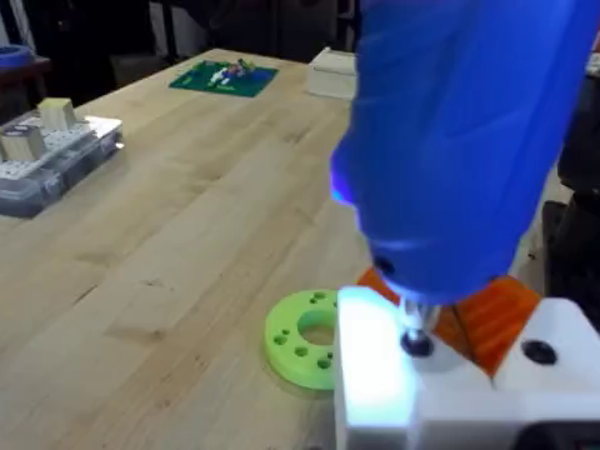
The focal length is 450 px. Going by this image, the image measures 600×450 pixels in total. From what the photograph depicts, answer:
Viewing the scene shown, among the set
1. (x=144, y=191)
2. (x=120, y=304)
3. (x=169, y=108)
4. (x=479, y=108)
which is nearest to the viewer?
(x=479, y=108)

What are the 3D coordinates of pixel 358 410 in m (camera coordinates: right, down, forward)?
(0.010, 0.031, 0.076)

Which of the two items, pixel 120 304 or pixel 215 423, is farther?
pixel 120 304

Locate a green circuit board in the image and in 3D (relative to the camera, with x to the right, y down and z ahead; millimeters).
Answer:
(224, 78), at (-137, -268, 841)

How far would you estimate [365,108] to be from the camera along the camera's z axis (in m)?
0.071

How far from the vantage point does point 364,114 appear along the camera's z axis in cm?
7.2

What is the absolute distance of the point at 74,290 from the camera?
0.401 meters

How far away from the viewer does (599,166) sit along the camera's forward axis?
343 millimetres

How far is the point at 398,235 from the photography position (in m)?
0.077

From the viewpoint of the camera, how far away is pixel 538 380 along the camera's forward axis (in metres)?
0.077

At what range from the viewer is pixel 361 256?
44.5cm

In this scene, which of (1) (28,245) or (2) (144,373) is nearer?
(2) (144,373)

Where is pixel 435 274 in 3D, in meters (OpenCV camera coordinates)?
(0.024, 0.009, 0.079)

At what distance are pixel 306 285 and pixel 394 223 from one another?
34.0 cm

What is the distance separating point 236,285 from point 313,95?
485 millimetres

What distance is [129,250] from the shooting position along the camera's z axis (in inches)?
17.55

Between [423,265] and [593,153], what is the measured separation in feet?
1.125
